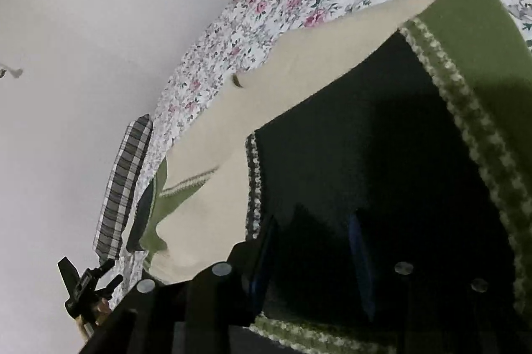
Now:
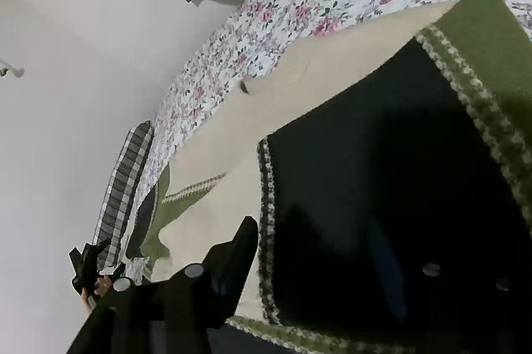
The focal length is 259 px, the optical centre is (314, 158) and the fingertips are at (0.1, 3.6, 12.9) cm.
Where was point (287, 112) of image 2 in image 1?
[275, 106]
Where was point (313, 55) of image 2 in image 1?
[302, 47]
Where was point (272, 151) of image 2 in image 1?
[259, 146]
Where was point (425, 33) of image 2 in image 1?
[409, 25]
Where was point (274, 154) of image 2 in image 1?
[261, 149]
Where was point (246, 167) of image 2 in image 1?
[235, 161]
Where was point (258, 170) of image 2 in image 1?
[246, 164]
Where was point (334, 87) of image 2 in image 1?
[320, 81]
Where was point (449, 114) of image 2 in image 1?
[430, 111]
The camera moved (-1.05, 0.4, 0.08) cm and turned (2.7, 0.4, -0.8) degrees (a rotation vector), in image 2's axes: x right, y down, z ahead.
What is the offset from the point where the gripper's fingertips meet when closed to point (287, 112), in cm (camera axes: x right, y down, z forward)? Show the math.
Same point in image 1: (275, 106)
Lens distortion: small
Without the rotation = (275, 106) rotated by (-2.7, -0.4, 0.8) degrees = (274, 118)
Disparity in x = 274 - 287 = -13 px
Pixels from centre = 274 - 314 = -40 px
Depth = (focal length * move right - pixels from centre * move ahead) / disparity = (259 * (-1.05) - (-40) * 0.08) / (-13) = (-271.95 - (-3.2)) / (-13) = -268.75 / (-13) = 20.7 cm
Right of the camera = (x - centre x) * depth / focal length = (287 - 314) * 20.7 / 259 = -2.2 cm
Down from the camera = (y - centre y) * depth / focal length = (112 - 158) * 20.7 / 259 = -3.7 cm
Offset = (right, down, depth) - fingertips = (-2.2, -3.7, 20.7) - (0.1, 3.6, 12.9) = (-2.3, -7.3, 7.8) cm
Would the fingertips close on that exact spot? no
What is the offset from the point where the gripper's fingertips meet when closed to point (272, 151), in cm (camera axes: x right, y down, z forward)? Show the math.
Same point in image 1: (259, 146)
Lens distortion: small
Without the rotation = (259, 146) rotated by (-2.7, -0.4, 0.8) degrees = (257, 157)
Disparity in x = 257 - 272 = -15 px
Pixels from centre = 257 - 314 = -57 px
Depth = (focal length * move right - pixels from centre * move ahead) / disparity = (259 * (-1.05) - (-57) * 0.08) / (-15) = (-271.95 - (-4.56)) / (-15) = -267.39 / (-15) = 17.8 cm
Right of the camera = (x - centre x) * depth / focal length = (272 - 314) * 17.8 / 259 = -2.9 cm
Down from the camera = (y - centre y) * depth / focal length = (151 - 158) * 17.8 / 259 = -0.5 cm
Offset = (right, down, depth) - fingertips = (-2.9, -0.5, 17.8) - (0.1, 3.6, 12.9) = (-3.0, -4.1, 4.9) cm
Would the fingertips close on that exact spot? no
